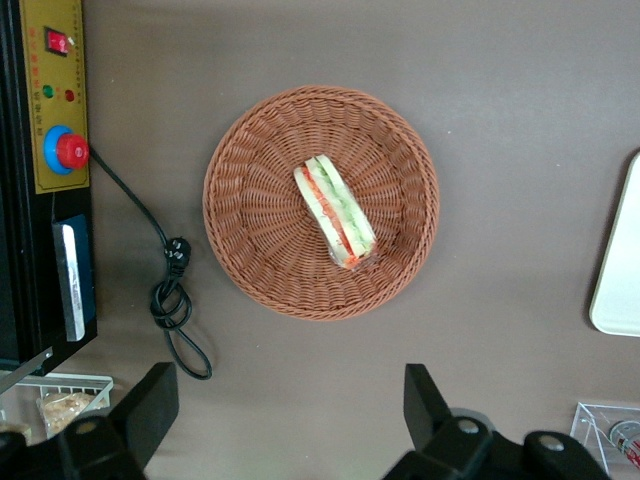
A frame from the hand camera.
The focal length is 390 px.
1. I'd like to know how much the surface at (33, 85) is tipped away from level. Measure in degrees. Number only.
89
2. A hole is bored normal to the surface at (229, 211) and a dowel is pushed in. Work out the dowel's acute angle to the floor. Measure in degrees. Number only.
32
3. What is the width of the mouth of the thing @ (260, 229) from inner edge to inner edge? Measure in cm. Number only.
27.5
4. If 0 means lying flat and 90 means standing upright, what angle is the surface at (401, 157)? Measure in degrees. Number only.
61
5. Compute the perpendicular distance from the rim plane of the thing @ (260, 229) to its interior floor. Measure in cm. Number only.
4.4
